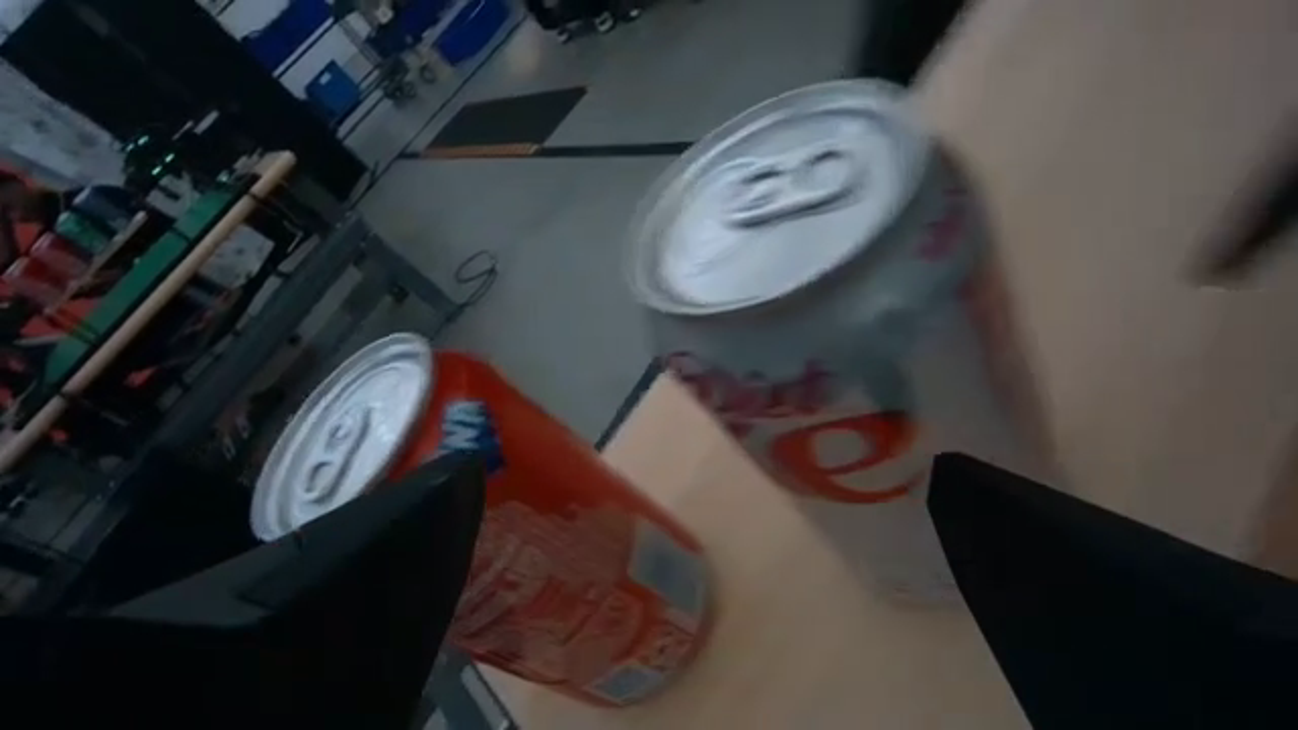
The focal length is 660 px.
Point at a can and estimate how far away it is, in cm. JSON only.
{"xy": [583, 611], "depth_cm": 16.3}
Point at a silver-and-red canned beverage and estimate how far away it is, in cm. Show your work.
Location: (808, 254)
Endpoints: (733, 433), (986, 258)
Apparent size = √((986 - 733)² + (433 - 258)²) = 308 px
Real size ≈ 4.9 cm
Depth = focal length × real size / apparent size = 660 × 4.9 / 308 = 10.5 cm
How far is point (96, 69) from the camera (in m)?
2.959
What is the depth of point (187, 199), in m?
2.304
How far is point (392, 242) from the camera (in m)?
3.270
